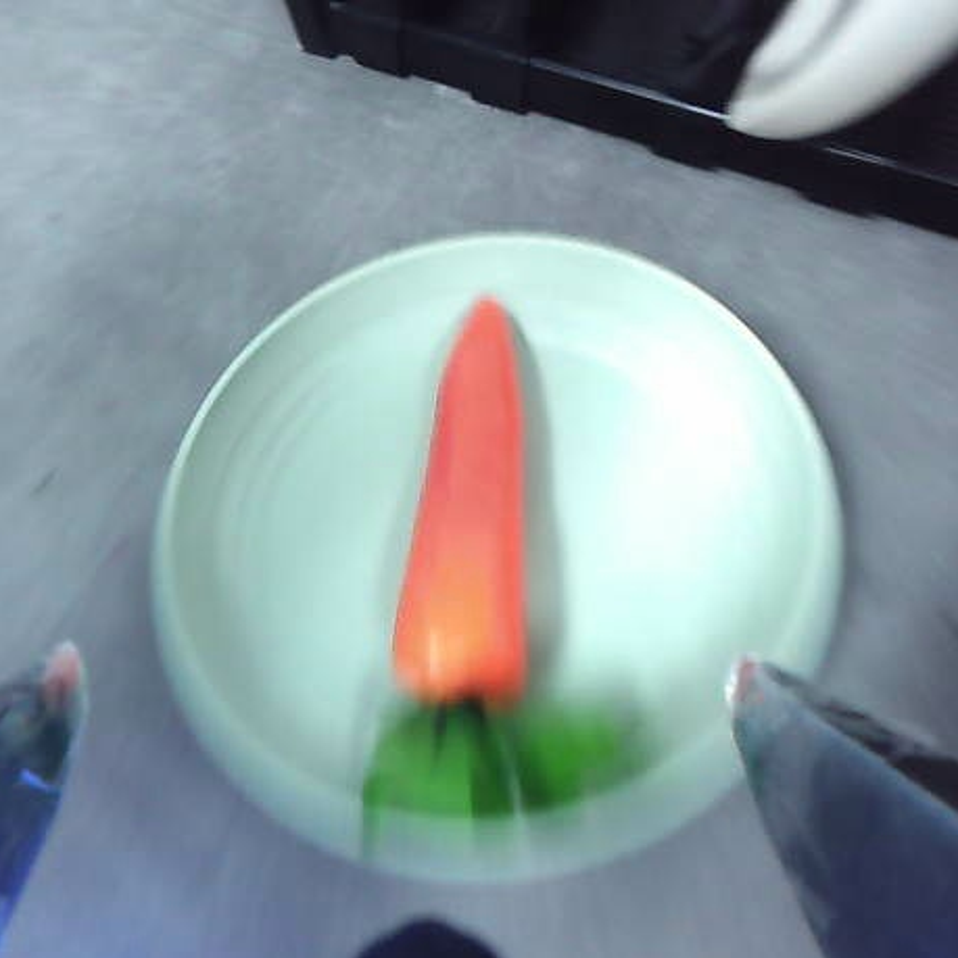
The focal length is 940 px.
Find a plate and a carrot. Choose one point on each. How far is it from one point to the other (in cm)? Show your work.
Plate: at (668, 481), depth ≈ 29.1 cm
Carrot: at (470, 504), depth ≈ 26.7 cm
Gap across the image ≈ 6.3 cm
Depth gap = 29.1 - 26.7 = 2.4 cm
Distance = sqrt(gap across the image^2 + depth gap^2) = sqrt(6.3^2 + 2.4^2) = 6.7 cm
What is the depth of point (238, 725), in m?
0.285
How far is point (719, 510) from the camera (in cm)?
28.1
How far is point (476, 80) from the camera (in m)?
0.360
